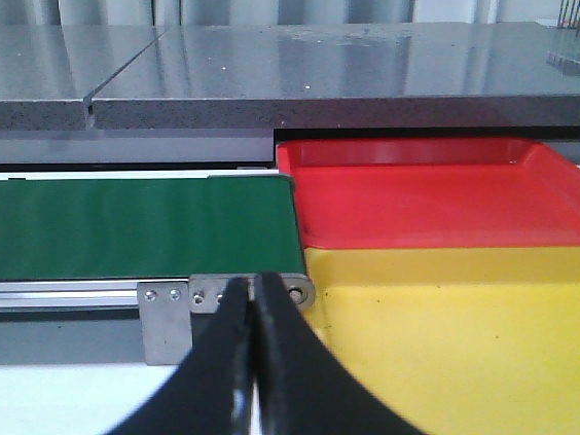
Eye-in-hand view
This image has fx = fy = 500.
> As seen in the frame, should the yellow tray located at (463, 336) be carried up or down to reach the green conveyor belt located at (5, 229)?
up
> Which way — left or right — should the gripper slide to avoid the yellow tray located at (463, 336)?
left
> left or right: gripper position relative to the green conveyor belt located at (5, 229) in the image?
right
